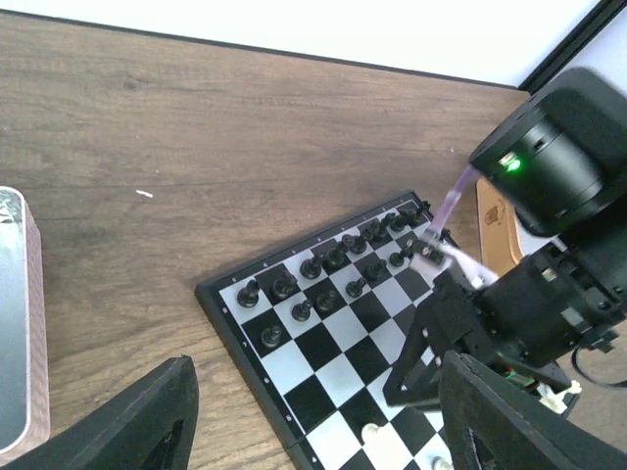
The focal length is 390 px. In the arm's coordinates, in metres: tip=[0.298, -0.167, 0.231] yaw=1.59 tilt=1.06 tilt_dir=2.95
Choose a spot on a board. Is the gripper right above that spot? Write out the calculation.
Board: pixel (316, 384)
Where the gripper would land: (209, 452)
Gap right in the picture ≈ 0.074 m
Gap up in the picture ≈ 0.049 m
Picture right, in the arm's axes = (cos(yaw), sin(yaw)) = (cos(1.59), sin(1.59)) = (-0.019, 1.000)
Picture up, in the arm's axes = (-sin(yaw), cos(yaw)) = (-1.000, -0.019)
Move = gap right × picture right + gap up × picture up = 0.074 × (-0.019, 1.000) + 0.049 × (-1.000, -0.019) = (-0.050, 0.073) m
New position = tip + move = (0.298, -0.167) + (-0.050, 0.073) = (0.248, -0.094) m
Length of the move = √((-0.050)² + 0.073²) = 0.088 m
Lined up (within 0.02 m)? 0.088 ≥ 0.02, so no
